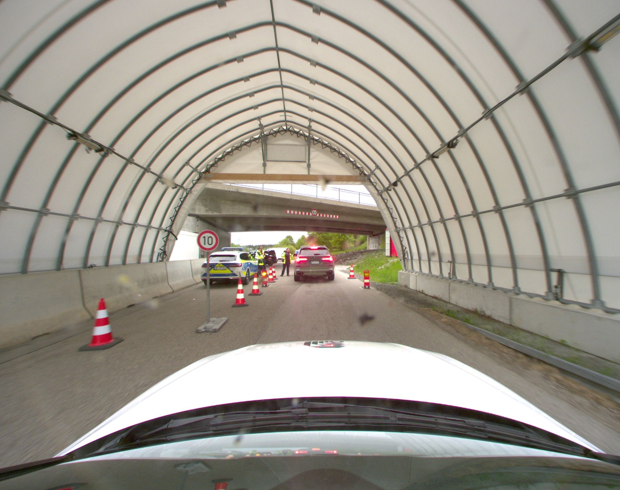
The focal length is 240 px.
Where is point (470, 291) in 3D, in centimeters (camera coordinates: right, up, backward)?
(413, -117, -605)

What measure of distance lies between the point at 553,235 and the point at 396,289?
5.24 metres

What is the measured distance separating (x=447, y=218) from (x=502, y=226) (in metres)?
1.80

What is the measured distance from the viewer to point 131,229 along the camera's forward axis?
8.24 m

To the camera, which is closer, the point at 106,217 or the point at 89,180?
the point at 89,180

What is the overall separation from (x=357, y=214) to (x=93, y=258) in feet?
75.9

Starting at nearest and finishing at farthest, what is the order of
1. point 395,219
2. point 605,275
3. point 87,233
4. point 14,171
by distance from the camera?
point 605,275 → point 14,171 → point 87,233 → point 395,219

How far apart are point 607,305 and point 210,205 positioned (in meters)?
20.8

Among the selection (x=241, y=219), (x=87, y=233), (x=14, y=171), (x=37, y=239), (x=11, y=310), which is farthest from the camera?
(x=241, y=219)

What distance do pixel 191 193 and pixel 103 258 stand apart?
13.8ft

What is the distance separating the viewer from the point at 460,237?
6.76 meters

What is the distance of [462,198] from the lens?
612cm

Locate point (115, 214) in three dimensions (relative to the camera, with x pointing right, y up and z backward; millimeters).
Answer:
(-5642, 888, -7424)

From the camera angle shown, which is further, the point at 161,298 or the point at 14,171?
the point at 161,298

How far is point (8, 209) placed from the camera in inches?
190

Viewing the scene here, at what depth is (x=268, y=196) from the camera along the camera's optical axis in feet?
66.5

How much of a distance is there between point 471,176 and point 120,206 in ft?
31.3

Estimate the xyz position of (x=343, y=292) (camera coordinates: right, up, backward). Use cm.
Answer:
(119, -164, -844)

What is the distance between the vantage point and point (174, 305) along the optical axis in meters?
7.08

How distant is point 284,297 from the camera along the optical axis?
25.8ft

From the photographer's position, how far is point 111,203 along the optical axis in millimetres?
7142

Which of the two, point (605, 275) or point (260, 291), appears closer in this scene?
point (605, 275)

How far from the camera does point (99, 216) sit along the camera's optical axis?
269 inches
